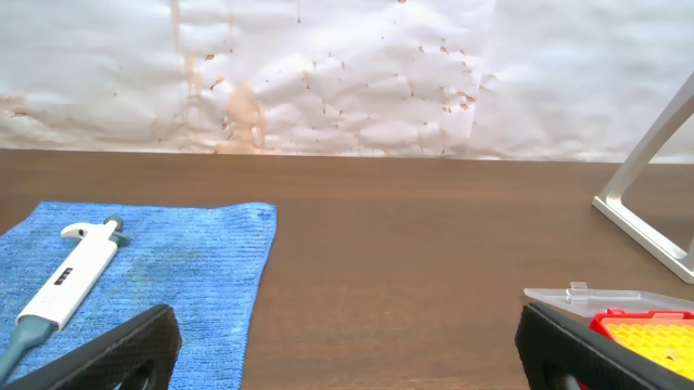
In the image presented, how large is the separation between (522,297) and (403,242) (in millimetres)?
132

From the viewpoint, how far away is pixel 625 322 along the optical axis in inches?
9.74

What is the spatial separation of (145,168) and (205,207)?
0.162 metres

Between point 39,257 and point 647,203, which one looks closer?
point 39,257

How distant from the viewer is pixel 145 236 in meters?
0.393

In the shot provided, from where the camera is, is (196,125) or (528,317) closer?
(528,317)

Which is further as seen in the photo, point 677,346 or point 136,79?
point 136,79

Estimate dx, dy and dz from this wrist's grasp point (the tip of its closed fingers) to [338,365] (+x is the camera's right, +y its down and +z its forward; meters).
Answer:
(0.000, 0.096, 0.175)

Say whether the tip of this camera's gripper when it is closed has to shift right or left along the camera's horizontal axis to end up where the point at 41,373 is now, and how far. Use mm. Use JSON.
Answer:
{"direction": "left", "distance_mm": 56}

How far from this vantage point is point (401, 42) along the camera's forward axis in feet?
1.779

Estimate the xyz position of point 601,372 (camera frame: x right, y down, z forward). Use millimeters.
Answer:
(48, 32, 63)

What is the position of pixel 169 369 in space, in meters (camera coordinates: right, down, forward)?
(-0.047, 0.049, 0.097)

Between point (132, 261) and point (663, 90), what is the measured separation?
2.756ft

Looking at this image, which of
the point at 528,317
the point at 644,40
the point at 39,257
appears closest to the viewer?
the point at 528,317

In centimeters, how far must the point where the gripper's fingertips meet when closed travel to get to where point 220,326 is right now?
23.5

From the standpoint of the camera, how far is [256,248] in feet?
1.262

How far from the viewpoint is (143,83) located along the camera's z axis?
1.825 ft

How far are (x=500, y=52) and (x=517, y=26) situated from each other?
42mm

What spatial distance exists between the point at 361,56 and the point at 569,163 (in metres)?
0.431

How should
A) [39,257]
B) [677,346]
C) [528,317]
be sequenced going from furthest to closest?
[39,257] → [677,346] → [528,317]

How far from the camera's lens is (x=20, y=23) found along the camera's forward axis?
51.3 centimetres

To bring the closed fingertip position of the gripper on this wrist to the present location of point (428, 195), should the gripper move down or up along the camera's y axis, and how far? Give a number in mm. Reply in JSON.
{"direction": "up", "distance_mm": 37}

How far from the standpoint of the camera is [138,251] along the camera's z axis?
0.371 metres

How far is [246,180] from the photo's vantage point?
0.526 m

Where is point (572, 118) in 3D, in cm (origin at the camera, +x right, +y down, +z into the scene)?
(40.9, -13.6, 61.2)

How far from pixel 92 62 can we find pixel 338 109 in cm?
38.9

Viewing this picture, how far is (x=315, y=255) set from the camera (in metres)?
0.384
